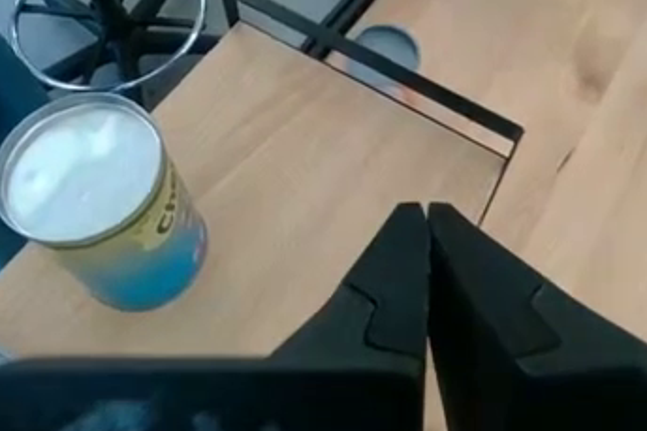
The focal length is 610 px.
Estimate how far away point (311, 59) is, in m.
0.388
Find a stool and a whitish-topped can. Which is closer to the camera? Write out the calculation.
Stool: pixel (106, 10), depth ≈ 135.8 cm
Whitish-topped can: pixel (91, 207), depth ≈ 23.4 cm
Compare the depths: 23.4 < 135.8
Closer to the camera: whitish-topped can
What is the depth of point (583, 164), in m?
0.518
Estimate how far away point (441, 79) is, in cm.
56.1
